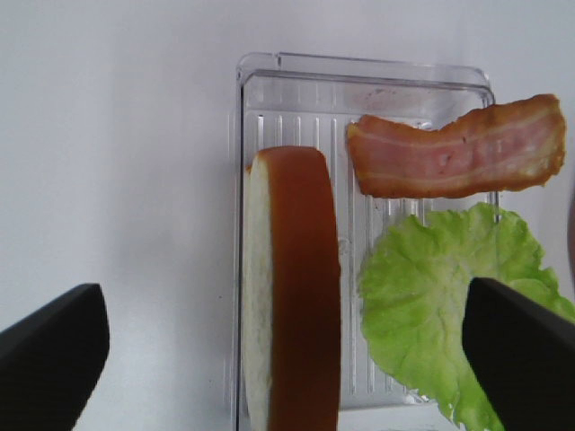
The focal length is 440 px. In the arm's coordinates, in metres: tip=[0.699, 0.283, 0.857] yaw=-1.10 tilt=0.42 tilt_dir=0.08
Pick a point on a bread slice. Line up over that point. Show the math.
Bread slice: pixel (292, 288)
Where the gripper would land: (285, 312)
Error right in the image ≈ 0.001 m
Error up in the image ≈ 0.007 m
Image right, in the arm's axes = (cos(yaw), sin(yaw)) = (cos(-1.10), sin(-1.10)) = (0.454, -0.891)
Image up, in the arm's axes = (-sin(yaw), cos(yaw)) = (0.891, 0.454)
Move = error right × image right + error up × image up = 0.001 × (0.454, -0.891) + 0.007 × (0.891, 0.454) = (0.007, 0.002) m
Target = tip + move = (0.699, 0.283) + (0.007, 0.002) = (0.706, 0.285) m
Distance to move = √(0.007² + 0.002²) = 0.007 m
Lined up before the move (within 0.02 m)? 0.007 < 0.02, so yes
